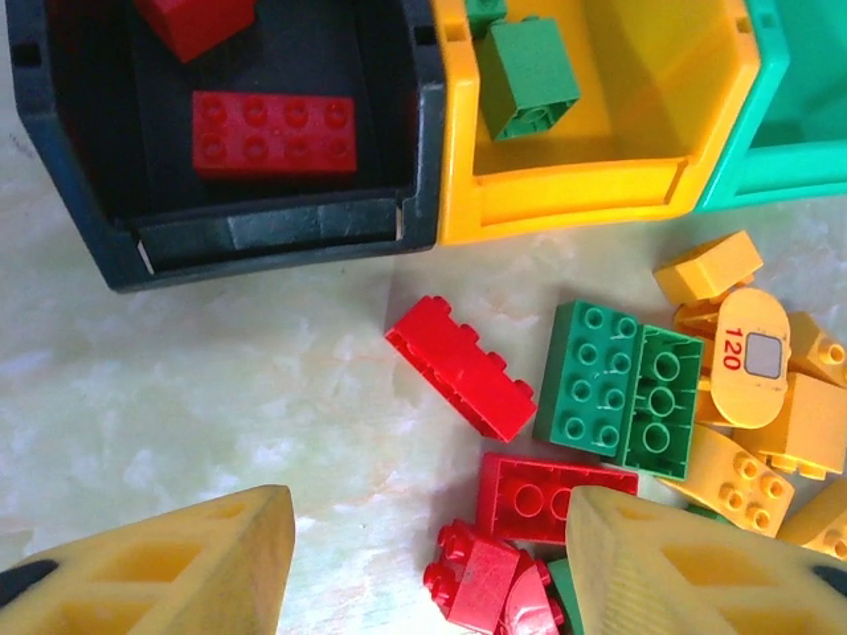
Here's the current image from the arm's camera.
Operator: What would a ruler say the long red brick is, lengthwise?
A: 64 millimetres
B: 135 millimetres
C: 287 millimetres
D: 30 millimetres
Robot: A: 64 millimetres
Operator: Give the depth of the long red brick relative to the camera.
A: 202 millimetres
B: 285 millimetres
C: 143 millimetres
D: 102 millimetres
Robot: A: 202 millimetres
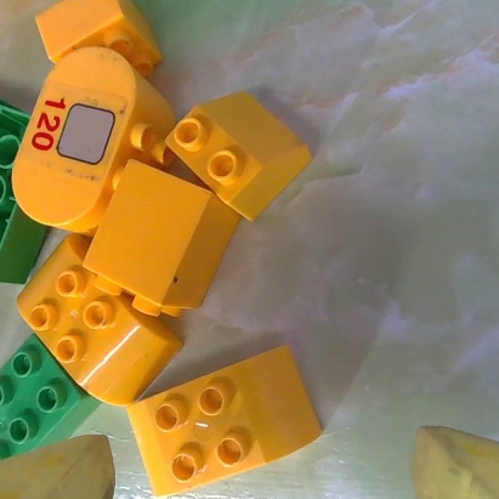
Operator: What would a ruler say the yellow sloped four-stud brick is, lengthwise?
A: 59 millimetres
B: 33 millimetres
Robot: A: 59 millimetres
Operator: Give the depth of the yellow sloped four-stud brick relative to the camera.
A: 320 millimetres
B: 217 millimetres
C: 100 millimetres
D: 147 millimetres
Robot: D: 147 millimetres
